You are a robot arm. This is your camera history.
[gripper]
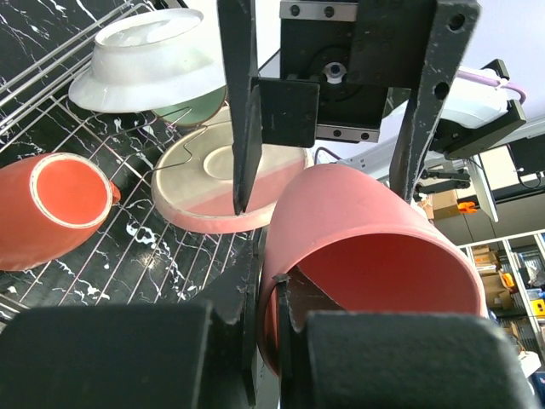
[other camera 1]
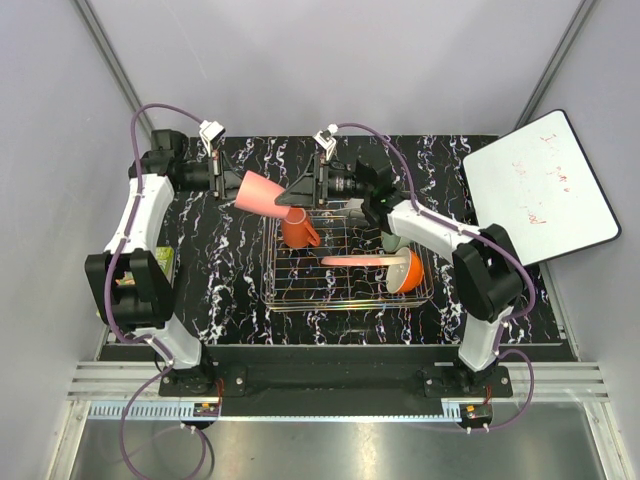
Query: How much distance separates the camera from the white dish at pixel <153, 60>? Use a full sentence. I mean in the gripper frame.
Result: The z-distance from the camera to the white dish at pixel <153, 60> is 304 millimeters.
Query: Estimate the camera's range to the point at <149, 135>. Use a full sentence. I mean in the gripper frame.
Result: The range from the camera to the point at <149, 135> is 478 millimeters.
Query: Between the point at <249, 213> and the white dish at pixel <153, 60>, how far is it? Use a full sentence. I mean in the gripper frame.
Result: The white dish at pixel <153, 60> and the point at <249, 213> sit about 173 millimeters from each other.
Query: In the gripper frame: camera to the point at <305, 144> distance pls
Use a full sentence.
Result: The range from the camera to the point at <305, 144> is 242 millimeters.
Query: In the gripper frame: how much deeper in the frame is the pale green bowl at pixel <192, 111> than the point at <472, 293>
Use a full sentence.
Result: The extra depth of the pale green bowl at pixel <192, 111> over the point at <472, 293> is 347 millimeters.
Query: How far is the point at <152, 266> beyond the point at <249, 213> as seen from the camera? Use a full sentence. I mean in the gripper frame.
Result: The depth of the point at <152, 266> exceeds that of the point at <249, 213> by 70 millimeters.
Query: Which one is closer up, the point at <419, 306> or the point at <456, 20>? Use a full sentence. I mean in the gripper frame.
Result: Between the point at <419, 306> and the point at <456, 20>, the one more in the foreground is the point at <419, 306>.
